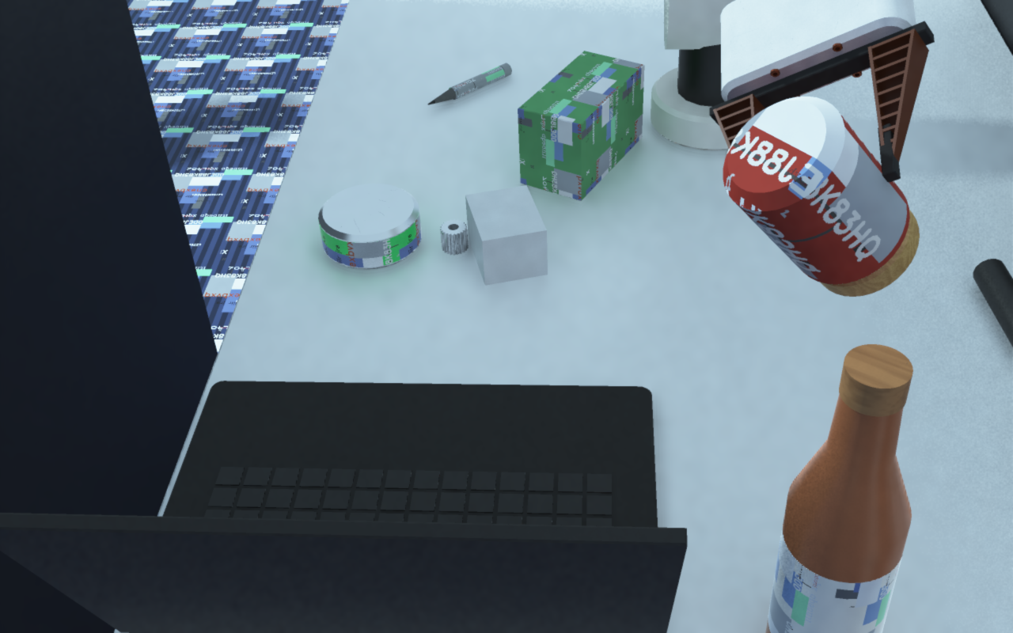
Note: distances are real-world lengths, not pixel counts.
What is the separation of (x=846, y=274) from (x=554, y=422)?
11.97 inches

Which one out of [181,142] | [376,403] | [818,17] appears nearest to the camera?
[818,17]

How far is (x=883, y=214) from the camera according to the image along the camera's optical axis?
54.7cm

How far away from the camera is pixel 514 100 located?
120.0 centimetres

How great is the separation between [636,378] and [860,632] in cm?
30.0

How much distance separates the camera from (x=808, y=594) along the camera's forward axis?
60.0cm

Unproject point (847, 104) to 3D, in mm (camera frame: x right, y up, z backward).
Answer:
(336, 208, -1167)

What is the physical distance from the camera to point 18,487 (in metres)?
1.209

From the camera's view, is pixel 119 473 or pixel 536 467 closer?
pixel 536 467

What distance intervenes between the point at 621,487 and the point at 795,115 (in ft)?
1.044

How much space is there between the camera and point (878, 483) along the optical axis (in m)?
0.556

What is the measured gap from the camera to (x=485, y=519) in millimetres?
757

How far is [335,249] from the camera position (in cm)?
98.4

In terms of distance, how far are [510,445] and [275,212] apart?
375 millimetres

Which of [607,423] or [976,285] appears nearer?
[607,423]

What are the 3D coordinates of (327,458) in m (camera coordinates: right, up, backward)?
(-0.122, -0.096, -0.806)

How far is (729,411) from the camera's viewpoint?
84.3 centimetres
